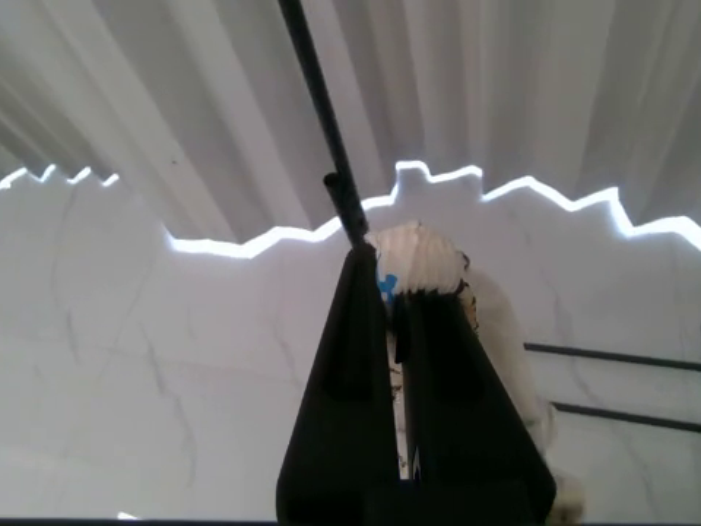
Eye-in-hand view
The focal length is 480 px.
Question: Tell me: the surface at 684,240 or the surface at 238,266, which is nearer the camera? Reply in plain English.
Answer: The surface at 684,240 is closer.

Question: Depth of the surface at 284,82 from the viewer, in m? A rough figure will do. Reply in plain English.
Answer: It's about 1.3 meters away.

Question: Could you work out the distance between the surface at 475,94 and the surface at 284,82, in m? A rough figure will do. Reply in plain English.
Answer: They're about 0.5 meters apart.

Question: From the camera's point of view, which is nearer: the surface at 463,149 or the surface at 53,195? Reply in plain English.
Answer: That would be the surface at 463,149.

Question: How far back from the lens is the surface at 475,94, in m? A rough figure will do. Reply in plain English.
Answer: 1.3 meters or so.

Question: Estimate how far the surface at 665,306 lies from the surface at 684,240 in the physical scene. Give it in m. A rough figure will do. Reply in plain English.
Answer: That's roughly 0.2 meters.

